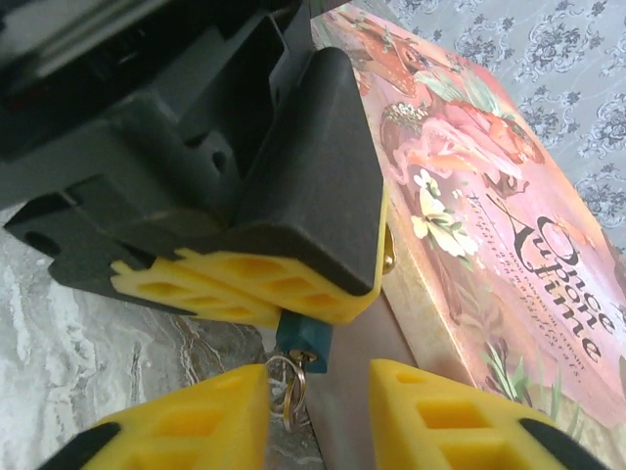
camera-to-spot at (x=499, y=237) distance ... 5.8 inches
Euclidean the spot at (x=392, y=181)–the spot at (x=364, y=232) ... 2.1 inches
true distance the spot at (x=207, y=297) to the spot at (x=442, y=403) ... 2.1 inches
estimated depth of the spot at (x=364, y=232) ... 3.1 inches
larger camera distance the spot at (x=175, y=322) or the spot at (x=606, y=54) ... the spot at (x=606, y=54)
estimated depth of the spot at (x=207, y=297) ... 3.5 inches
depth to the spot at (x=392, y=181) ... 4.9 inches
